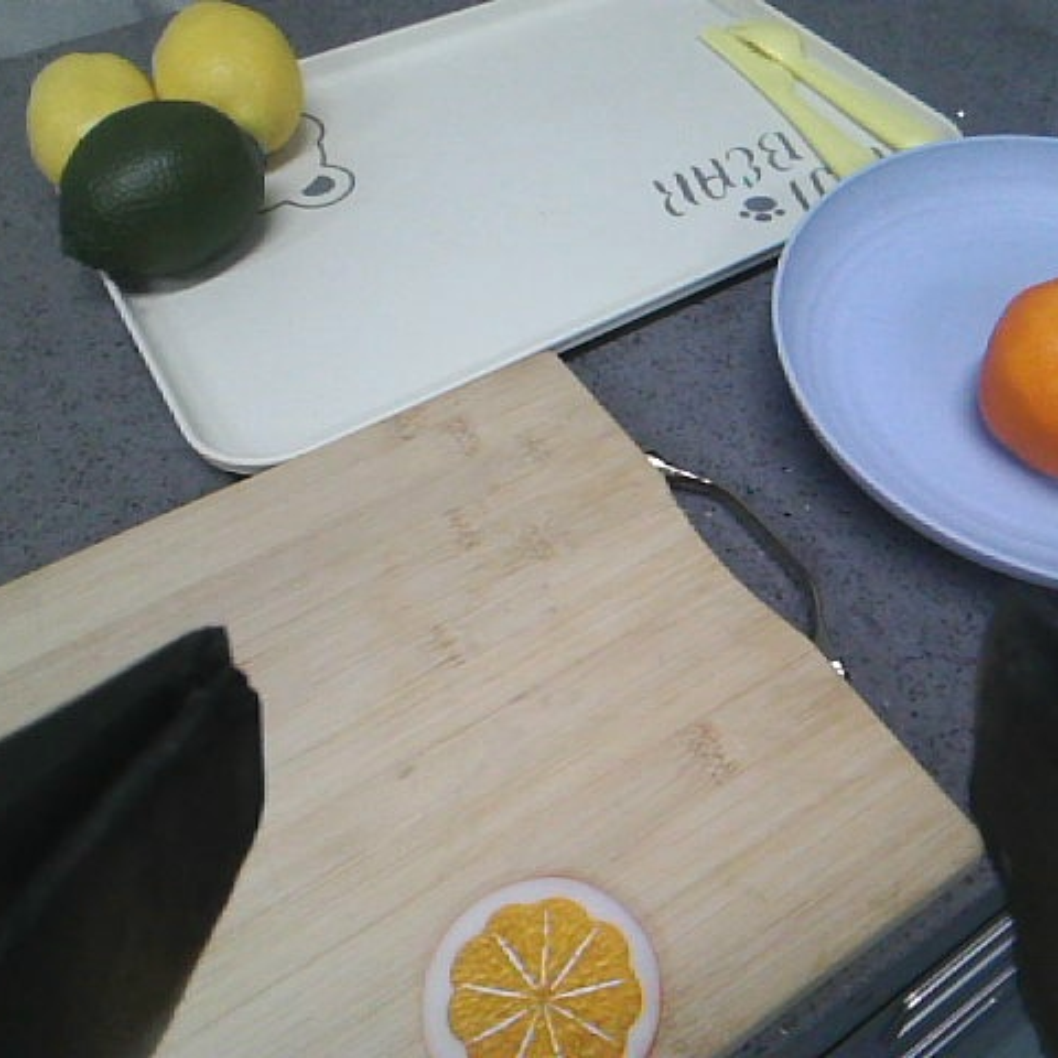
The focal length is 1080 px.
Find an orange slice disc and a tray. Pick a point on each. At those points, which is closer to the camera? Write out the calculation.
Orange slice disc: pixel (545, 970), depth ~ 27.1 cm
Tray: pixel (530, 223), depth ~ 49.7 cm
Depths: 27.1 < 49.7
Closer: orange slice disc
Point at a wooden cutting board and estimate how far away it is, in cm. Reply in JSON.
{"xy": [466, 708], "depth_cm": 32.2}
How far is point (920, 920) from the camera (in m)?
0.292
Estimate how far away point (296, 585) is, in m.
0.352
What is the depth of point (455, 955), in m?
0.274
